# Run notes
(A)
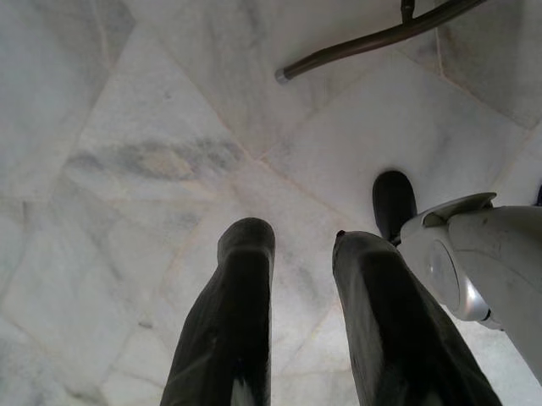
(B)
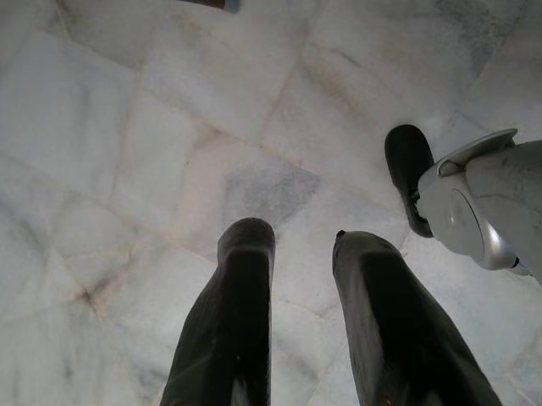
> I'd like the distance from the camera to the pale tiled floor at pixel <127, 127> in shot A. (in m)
~0.705 m.
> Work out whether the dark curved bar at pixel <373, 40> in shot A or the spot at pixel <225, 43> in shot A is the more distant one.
The spot at pixel <225, 43> in shot A.
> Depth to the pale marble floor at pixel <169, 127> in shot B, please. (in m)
~0.669 m.
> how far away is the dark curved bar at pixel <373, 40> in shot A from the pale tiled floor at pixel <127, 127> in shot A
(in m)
~0.498 m.
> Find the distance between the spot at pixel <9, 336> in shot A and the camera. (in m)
~0.821 m.
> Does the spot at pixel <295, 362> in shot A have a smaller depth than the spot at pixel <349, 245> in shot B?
Nope.
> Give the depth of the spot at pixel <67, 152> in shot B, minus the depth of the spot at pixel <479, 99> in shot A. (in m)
0.142 m.
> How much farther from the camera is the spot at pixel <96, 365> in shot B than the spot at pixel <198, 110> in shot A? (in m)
0.120 m.
